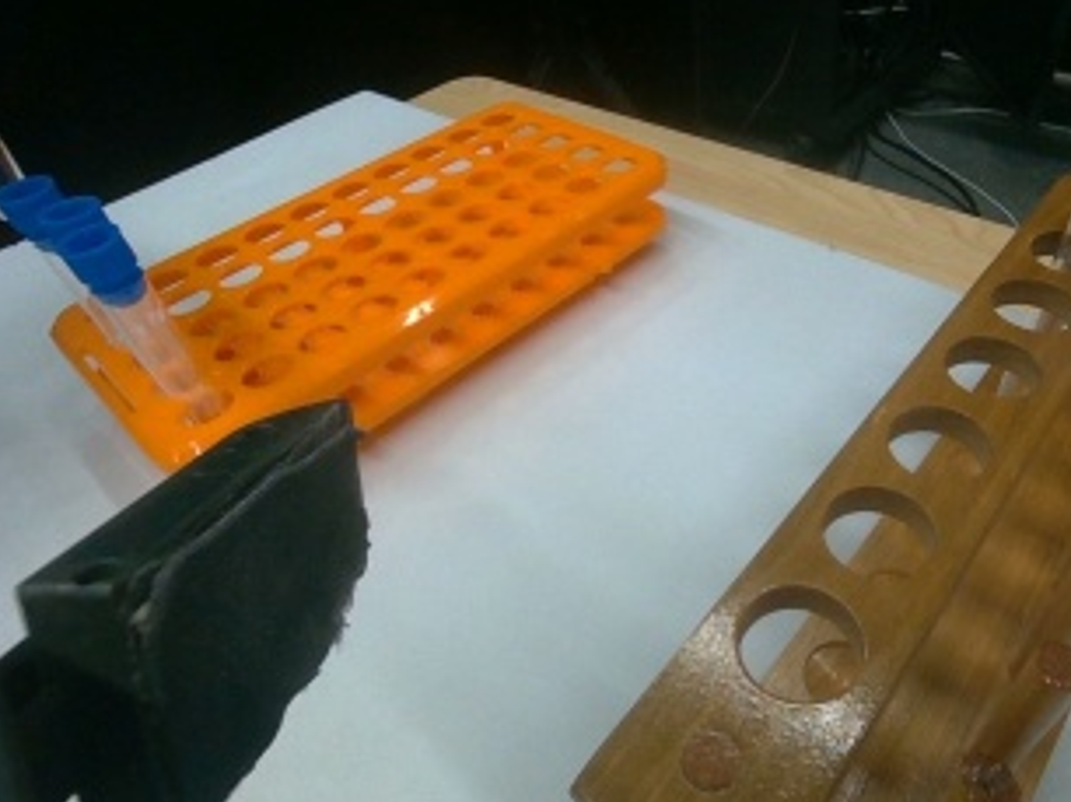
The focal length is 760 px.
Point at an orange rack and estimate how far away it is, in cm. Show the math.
Pixel: (341, 299)
Opposite edges: (117, 415), (659, 160)
Apparent size = √((659 - 117)² + (415 - 160)²) = 599 px
Real size ≈ 23.9 cm
Distance = focal length × real size / apparent size = 760 × 23.9 / 599 = 30.3 cm
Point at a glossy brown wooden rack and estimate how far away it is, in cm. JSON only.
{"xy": [810, 716], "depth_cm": 12.9}
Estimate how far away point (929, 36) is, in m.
1.85
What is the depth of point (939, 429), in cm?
18.1
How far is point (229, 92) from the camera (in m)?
1.08
